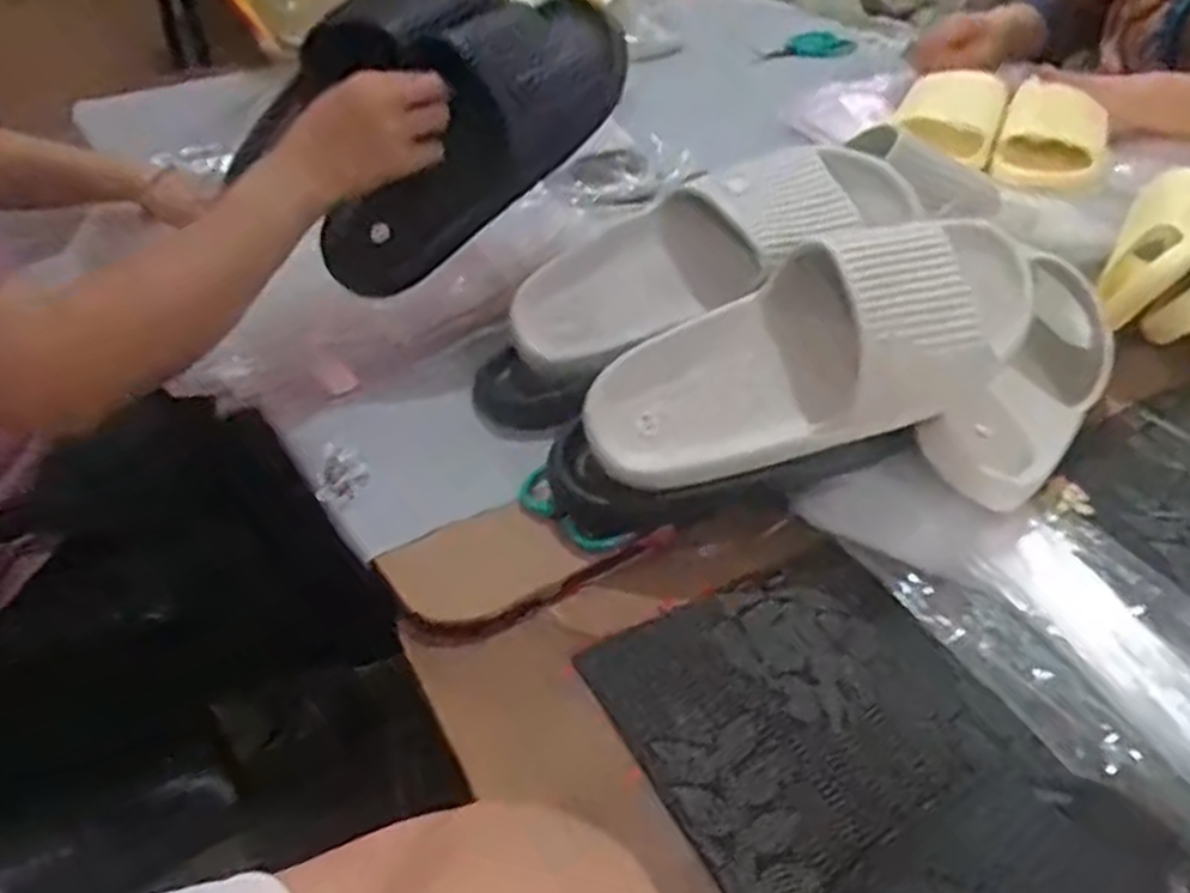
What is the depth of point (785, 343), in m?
0.496
